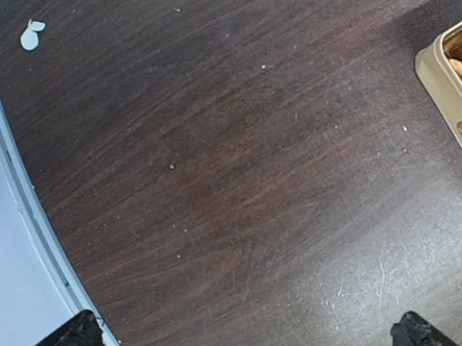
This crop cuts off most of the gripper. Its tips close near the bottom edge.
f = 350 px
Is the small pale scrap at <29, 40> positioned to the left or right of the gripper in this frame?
left

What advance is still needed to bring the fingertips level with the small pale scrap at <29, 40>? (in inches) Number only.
12.1

